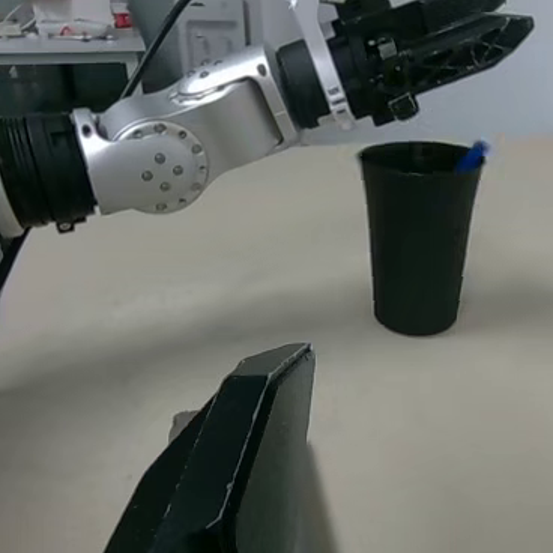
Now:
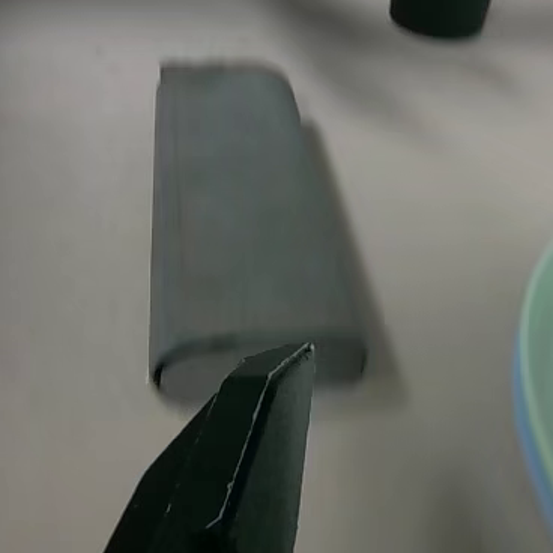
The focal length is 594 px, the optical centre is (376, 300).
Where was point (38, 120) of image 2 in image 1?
[108, 449]
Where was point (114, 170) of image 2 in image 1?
hidden
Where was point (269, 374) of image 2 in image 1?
on the gripper
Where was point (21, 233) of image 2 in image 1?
out of view
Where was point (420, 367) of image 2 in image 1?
out of view
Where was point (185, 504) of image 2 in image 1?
on the gripper
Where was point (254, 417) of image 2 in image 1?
on the gripper
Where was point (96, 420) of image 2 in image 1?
out of view
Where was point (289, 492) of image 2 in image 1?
on the gripper
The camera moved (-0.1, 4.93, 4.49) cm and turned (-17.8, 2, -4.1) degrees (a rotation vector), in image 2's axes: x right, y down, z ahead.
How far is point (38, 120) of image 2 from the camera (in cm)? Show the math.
Same point in image 1: (108, 449)
Lens distortion: too large to triangulate
Estimated depth ≈ 25.2 cm
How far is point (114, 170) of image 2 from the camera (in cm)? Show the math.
Same point in image 1: hidden, so can't triangulate
Estimated depth ≈ 23.7 cm
